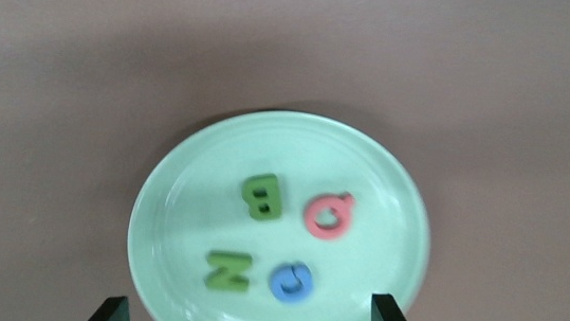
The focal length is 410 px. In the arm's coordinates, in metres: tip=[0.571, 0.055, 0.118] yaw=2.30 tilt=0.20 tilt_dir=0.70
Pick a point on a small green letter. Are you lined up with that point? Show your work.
Small green letter: at (259, 191)
Where the gripper would land: (260, 189)
Offset right in the image ~ -0.001 m
Offset up in the image ~ -0.004 m
Image right, in the arm's axes = (cos(yaw), sin(yaw)) = (cos(2.30), sin(2.30)) = (-0.666, 0.746)
Image up, in the arm's axes = (-sin(yaw), cos(yaw)) = (-0.746, -0.666)
Move = offset right * image right + offset up * image up = -0.001 * (-0.666, 0.746) + (-0.004) * (-0.746, -0.666) = (0.004, 0.002) m
New position = tip + move = (0.571, 0.055) + (0.004, 0.002) = (0.575, 0.057) m
Distance to move = sqrt(0.004**2 + 0.002**2) = 0.004 m
Lined up (within 0.02 m)? 0.004 < 0.02, so yes
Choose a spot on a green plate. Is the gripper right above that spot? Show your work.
Green plate: at (191, 210)
Where the gripper would land: (260, 189)
Offset right in the image ~ -0.047 m
Offset up in the image ~ -0.017 m
Image right, in the arm's axes = (cos(yaw), sin(yaw)) = (cos(2.30), sin(2.30)) = (-0.666, 0.746)
Image up, in the arm's axes = (-sin(yaw), cos(yaw)) = (-0.746, -0.666)
Move = offset right * image right + offset up * image up = -0.047 * (-0.666, 0.746) + (-0.017) * (-0.746, -0.666) = (0.044, -0.024) m
New position = tip + move = (0.571, 0.055) + (0.044, -0.024) = (0.615, 0.031) m
Distance to move = sqrt(0.044**2 + (-0.024)**2) = 0.050 m
Lined up (within 0.02 m)? 0.050 >= 0.02, so no
